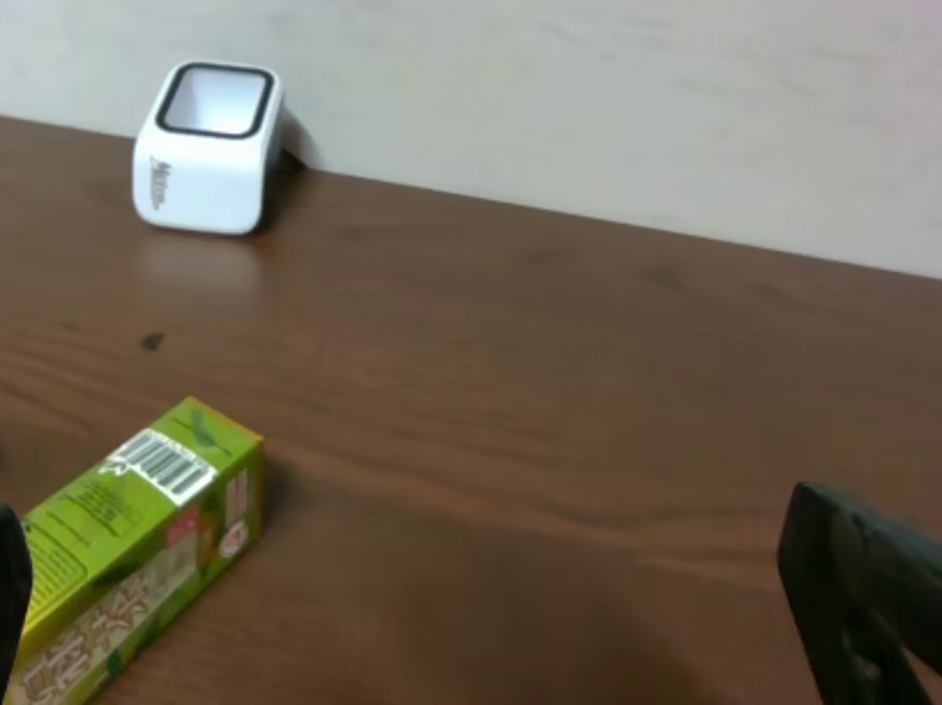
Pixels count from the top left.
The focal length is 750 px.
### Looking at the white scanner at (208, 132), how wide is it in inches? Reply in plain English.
Best guess: 3 inches.

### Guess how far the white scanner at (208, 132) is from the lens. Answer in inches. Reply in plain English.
The depth is 19 inches.

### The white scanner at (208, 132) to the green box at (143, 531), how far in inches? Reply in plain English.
I'd say 13 inches.

